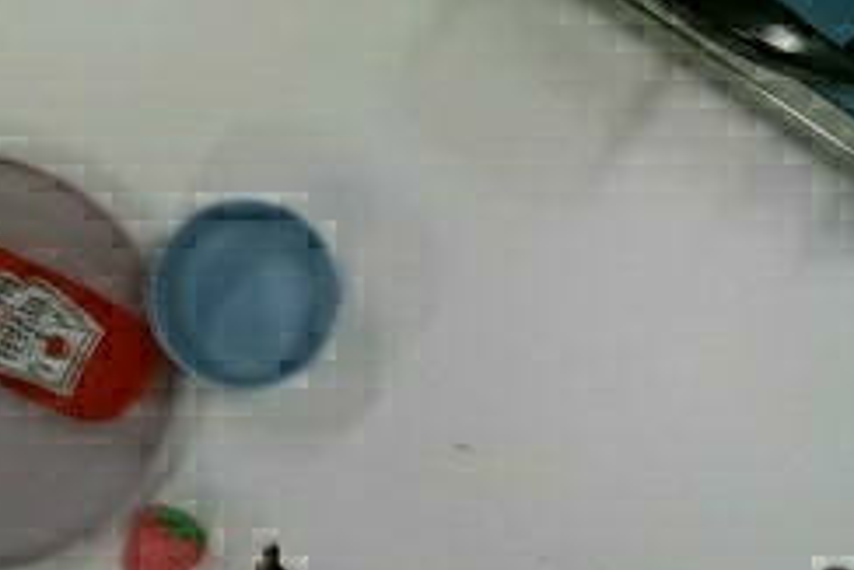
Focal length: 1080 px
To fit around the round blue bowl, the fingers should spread 9.9 cm.
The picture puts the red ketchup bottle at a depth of 57.7 cm.
